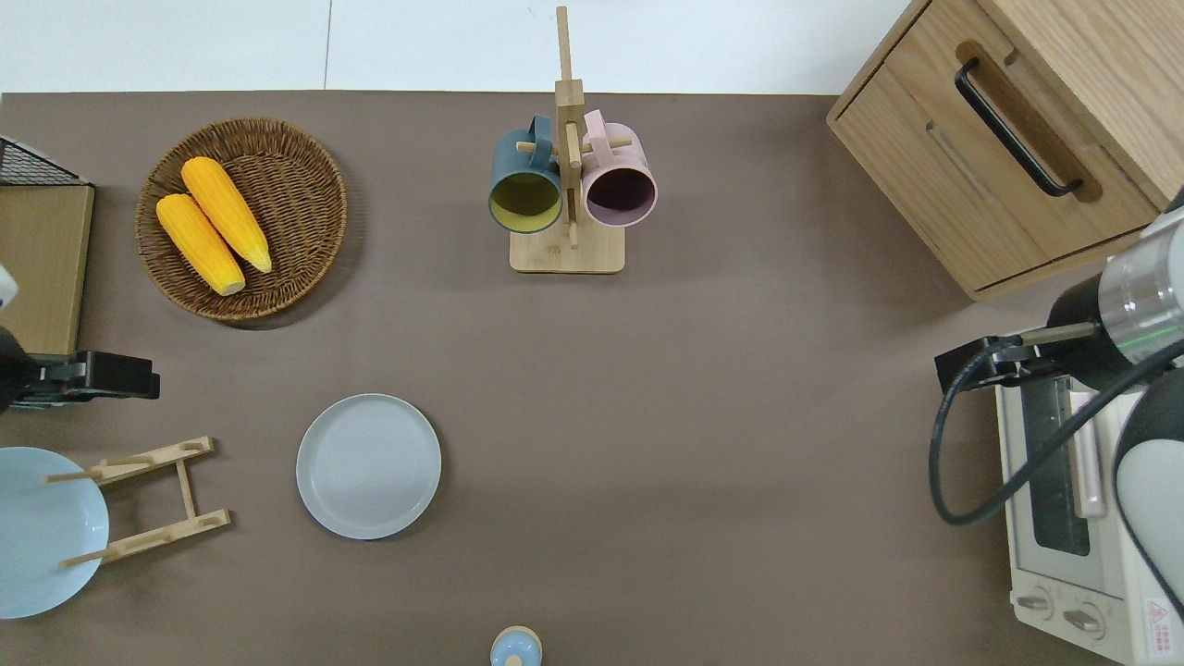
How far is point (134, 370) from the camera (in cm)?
48.5
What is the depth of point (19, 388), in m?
0.419
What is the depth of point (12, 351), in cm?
41.5
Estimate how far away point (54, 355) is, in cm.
46.0
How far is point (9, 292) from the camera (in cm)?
36.8
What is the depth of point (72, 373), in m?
0.437
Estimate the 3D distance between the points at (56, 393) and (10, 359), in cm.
5.3
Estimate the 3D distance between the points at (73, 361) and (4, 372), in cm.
6.1
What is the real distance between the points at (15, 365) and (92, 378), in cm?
4.1
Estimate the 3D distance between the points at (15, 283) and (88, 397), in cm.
13.2
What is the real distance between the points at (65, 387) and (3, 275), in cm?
11.7
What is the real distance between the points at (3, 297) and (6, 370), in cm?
7.0
